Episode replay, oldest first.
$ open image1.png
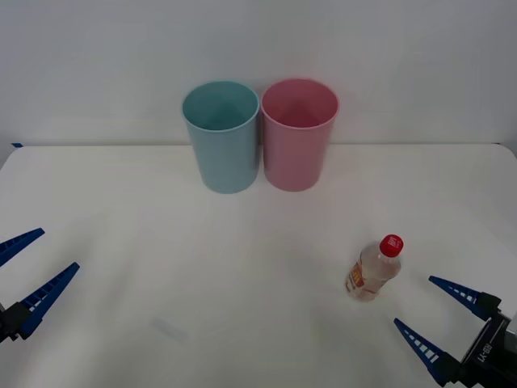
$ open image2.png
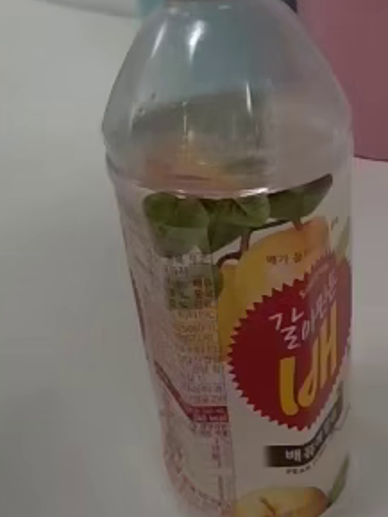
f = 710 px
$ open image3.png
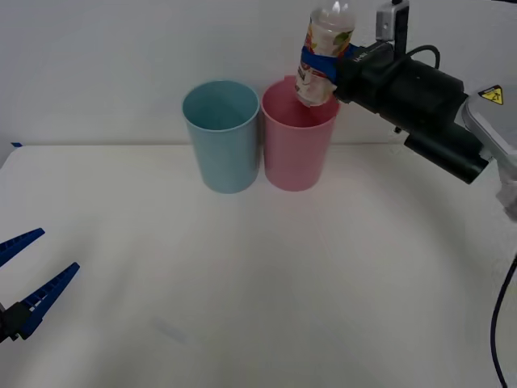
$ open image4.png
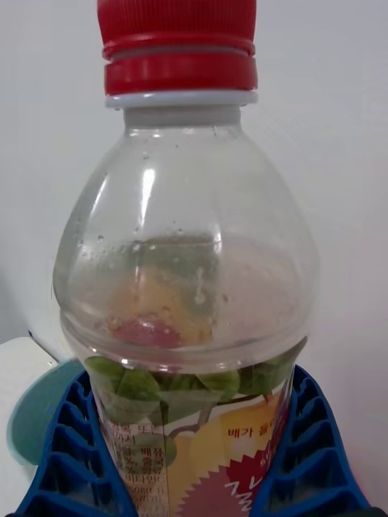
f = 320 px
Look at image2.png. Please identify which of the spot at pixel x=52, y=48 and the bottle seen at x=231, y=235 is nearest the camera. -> Pretty sure it's the bottle seen at x=231, y=235.
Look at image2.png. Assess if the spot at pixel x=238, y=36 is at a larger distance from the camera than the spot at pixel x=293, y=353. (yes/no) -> no
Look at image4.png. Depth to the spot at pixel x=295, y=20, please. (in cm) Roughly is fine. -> Looks like 18 cm.
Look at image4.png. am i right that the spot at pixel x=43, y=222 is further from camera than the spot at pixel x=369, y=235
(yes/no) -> yes
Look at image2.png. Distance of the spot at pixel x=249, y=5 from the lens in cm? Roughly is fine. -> Its depth is about 16 cm.
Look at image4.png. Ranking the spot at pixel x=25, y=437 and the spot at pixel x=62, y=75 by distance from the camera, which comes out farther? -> My answer is the spot at pixel x=62, y=75.
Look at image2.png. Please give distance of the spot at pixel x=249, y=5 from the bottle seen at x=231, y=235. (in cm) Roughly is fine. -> I get 6 cm.
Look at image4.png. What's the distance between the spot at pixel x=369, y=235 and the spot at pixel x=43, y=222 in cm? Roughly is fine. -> Somewhere around 48 cm.
